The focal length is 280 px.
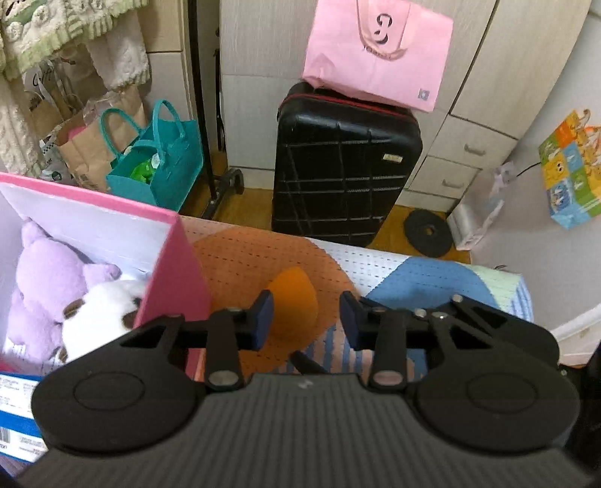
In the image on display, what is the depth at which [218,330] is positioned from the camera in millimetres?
86

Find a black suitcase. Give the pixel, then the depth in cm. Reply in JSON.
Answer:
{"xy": [346, 165], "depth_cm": 67.6}

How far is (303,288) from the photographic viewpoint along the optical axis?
19.0cm

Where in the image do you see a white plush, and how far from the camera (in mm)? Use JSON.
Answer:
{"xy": [101, 312], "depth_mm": 115}

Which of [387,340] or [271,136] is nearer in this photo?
[387,340]

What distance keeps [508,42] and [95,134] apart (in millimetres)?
1248

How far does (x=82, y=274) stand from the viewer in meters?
0.168

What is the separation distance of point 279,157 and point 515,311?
2.001 ft

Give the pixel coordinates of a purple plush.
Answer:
(45, 278)

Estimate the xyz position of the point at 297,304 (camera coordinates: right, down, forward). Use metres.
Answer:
(-0.004, 0.049, 0.185)

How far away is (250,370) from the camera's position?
0.596ft

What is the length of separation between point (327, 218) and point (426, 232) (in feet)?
1.721

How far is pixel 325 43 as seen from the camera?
51.9cm

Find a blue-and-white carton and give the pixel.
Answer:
(15, 413)

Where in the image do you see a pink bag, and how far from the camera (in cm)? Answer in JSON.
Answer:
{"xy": [376, 53], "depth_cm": 52.2}

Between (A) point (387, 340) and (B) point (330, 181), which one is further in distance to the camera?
(B) point (330, 181)

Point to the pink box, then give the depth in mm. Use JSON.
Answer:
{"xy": [177, 285], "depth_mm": 121}

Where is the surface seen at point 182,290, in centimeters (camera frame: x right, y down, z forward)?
(-6.1, 3.0, 13.0)

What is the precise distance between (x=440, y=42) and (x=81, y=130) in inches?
41.05

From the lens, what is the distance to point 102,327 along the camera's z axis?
4.38 inches

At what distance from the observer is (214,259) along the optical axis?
0.732 ft

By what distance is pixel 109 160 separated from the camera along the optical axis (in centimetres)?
70.2
